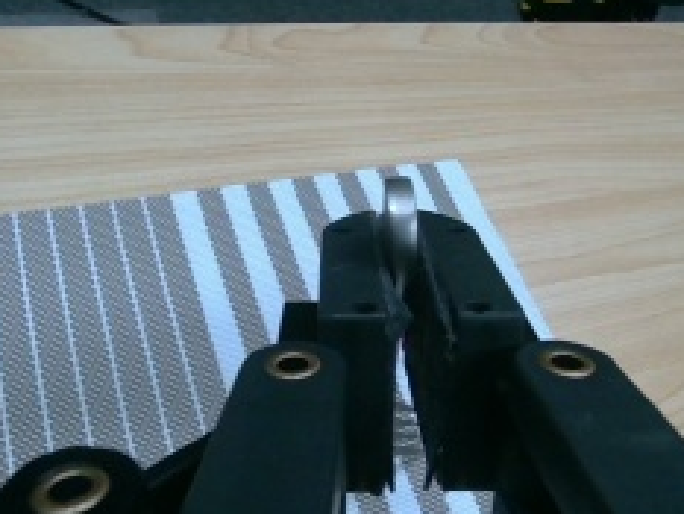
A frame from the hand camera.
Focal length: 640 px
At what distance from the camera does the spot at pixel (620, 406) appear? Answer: around 2.7 inches
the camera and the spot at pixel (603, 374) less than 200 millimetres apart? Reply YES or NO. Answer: YES
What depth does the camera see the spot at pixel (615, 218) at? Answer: around 13.7 inches
